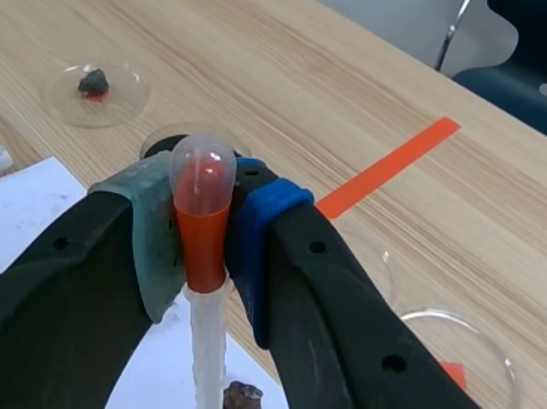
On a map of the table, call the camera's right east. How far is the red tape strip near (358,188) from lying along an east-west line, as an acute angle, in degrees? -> roughly 45 deg
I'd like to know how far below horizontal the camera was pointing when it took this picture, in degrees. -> roughly 46 deg
